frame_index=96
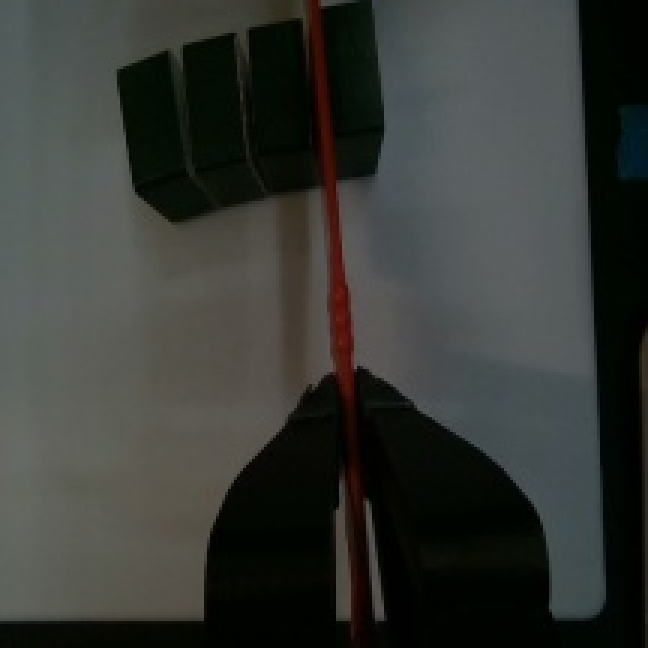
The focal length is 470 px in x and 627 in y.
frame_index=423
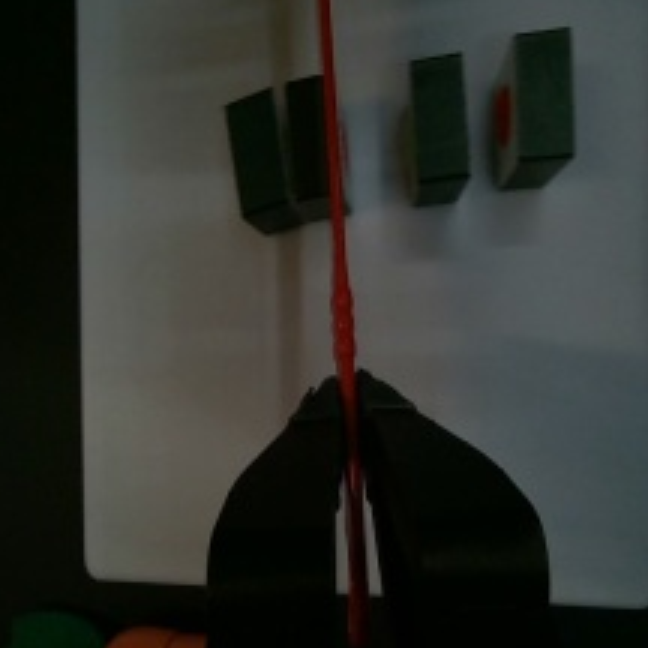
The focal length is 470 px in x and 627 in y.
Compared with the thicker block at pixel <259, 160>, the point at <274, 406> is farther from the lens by 3.4 centimeters.
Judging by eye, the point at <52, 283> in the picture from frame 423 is 24.5 centimeters from the camera.
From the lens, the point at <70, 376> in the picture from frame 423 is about 24.2 centimeters away.
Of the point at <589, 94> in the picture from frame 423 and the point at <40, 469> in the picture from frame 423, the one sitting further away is the point at <40, 469> in the picture from frame 423.
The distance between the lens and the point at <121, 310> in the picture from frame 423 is 23.9 centimeters.
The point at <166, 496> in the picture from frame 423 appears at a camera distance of 23.3 centimeters.
